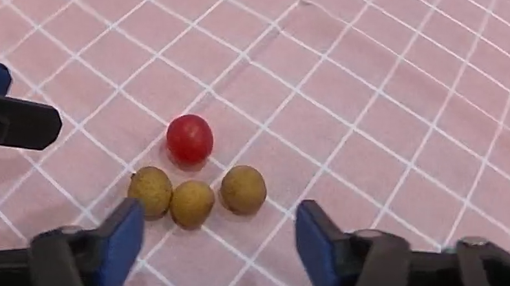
How much distance separates the camera from the brown fruit at (245,192) in centimetres? Just the number. 26.2
Width across the red fruit at (191,139), please. Answer in centimetres. Just the number. 2.7
How wide is the brown fruit at (245,192), so I know how far to open the claw in centimetres? Just the number. 2.6
